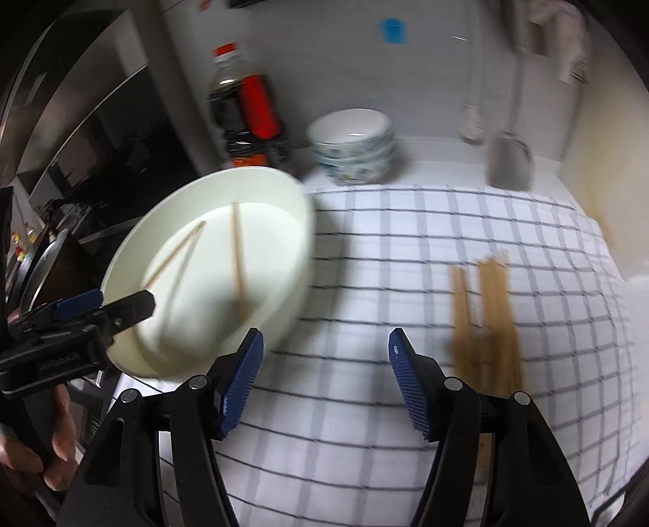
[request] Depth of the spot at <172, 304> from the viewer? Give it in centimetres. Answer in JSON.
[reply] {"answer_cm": 26.3}
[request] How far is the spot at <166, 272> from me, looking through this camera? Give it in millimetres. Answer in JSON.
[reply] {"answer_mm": 297}
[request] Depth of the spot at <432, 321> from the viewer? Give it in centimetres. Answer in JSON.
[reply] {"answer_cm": 22.7}
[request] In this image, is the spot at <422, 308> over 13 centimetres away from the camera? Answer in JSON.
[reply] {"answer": true}
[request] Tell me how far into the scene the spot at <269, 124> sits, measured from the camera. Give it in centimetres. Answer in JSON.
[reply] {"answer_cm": 28.7}
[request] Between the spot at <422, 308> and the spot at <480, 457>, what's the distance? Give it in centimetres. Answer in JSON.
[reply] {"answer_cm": 16.0}
